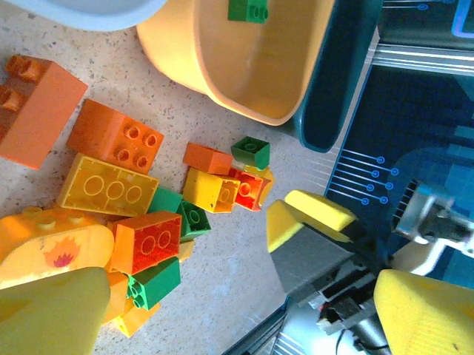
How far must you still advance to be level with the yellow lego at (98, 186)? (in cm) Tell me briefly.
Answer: 8.6 cm forward.
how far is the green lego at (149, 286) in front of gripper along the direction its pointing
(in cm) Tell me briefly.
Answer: About 9.7 cm, forward only.
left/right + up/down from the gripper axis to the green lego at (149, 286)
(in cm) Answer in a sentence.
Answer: It's 7.4 cm left and 11.0 cm down in the gripper's frame.
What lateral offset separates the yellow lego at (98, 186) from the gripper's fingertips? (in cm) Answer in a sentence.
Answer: It's 8.8 cm left.
